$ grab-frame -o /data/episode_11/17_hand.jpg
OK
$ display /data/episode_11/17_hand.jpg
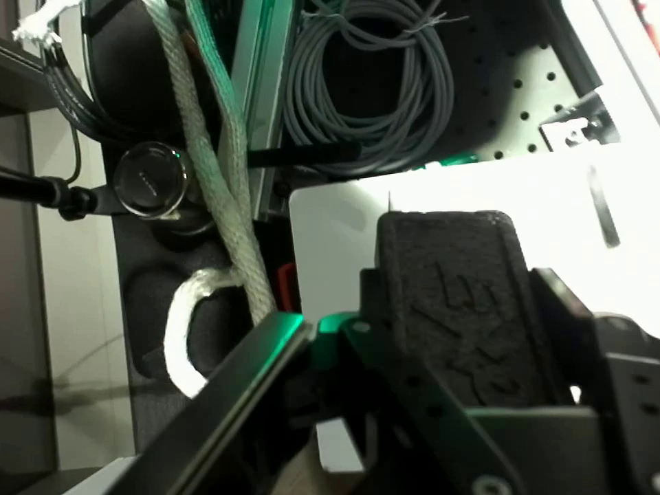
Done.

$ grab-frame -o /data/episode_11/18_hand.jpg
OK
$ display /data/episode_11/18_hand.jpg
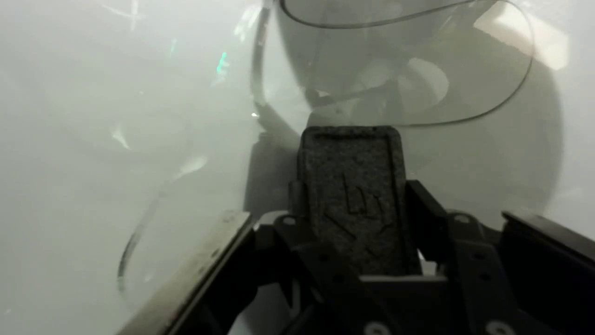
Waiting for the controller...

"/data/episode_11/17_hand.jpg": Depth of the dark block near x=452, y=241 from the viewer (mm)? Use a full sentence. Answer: The distance from the camera to the dark block near x=452, y=241 comes out to 162 millimeters.
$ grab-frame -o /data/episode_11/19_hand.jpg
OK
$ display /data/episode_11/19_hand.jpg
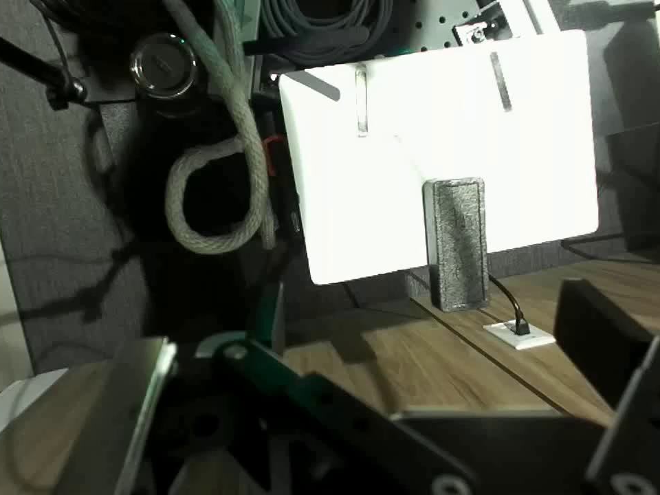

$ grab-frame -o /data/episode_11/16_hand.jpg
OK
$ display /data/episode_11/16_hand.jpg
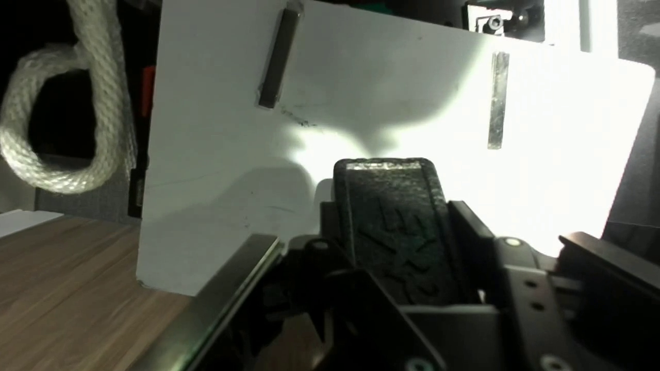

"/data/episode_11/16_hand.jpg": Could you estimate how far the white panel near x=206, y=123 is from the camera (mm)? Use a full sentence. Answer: The depth of the white panel near x=206, y=123 is 239 millimeters.
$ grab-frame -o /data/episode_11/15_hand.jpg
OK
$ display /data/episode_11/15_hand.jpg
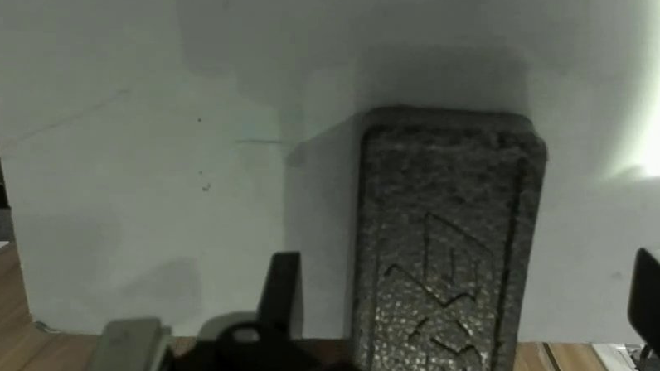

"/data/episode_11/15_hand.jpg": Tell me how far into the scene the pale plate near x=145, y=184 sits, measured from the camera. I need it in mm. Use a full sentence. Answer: The camera is separated from the pale plate near x=145, y=184 by 207 millimeters.
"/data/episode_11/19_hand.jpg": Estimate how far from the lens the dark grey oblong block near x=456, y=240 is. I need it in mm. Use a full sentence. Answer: The photo places the dark grey oblong block near x=456, y=240 at a depth of 486 millimeters.
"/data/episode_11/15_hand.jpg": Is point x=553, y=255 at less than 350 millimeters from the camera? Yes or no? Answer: Yes
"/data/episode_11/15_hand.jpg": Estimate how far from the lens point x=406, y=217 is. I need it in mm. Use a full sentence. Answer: The depth of point x=406, y=217 is 179 millimeters.
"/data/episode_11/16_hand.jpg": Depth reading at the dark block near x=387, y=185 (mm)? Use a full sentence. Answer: The dark block near x=387, y=185 appears at a camera distance of 164 millimeters.
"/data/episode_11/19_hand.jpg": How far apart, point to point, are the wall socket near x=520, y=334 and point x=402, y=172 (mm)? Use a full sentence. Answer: The actual distance between the wall socket near x=520, y=334 and point x=402, y=172 is close to 645 millimeters.
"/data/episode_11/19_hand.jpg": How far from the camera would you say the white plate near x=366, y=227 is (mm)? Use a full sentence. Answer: In camera coordinates, the white plate near x=366, y=227 has a depth of 483 millimeters.
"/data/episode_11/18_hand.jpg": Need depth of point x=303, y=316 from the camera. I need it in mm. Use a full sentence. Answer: The photo places point x=303, y=316 at a depth of 84 millimeters.
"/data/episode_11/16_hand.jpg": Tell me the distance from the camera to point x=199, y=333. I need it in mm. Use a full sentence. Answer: The distance from the camera to point x=199, y=333 is 85 millimeters.
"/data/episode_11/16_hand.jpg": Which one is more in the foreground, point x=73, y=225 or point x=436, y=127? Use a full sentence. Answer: Between point x=73, y=225 and point x=436, y=127, the one that comes first in depth is point x=436, y=127.
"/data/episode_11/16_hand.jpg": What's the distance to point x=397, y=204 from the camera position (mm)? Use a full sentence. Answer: The photo places point x=397, y=204 at a depth of 157 millimeters.
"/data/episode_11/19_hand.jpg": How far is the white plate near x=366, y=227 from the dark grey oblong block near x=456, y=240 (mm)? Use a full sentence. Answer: From the white plate near x=366, y=227 to the dark grey oblong block near x=456, y=240 it is 87 millimeters.
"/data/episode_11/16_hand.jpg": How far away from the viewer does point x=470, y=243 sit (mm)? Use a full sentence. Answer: The distance between the lens and point x=470, y=243 is 141 millimeters.
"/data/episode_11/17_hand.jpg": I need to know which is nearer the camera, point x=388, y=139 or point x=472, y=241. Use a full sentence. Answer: Checking point x=388, y=139 against point x=472, y=241, the one with less depth is point x=472, y=241.
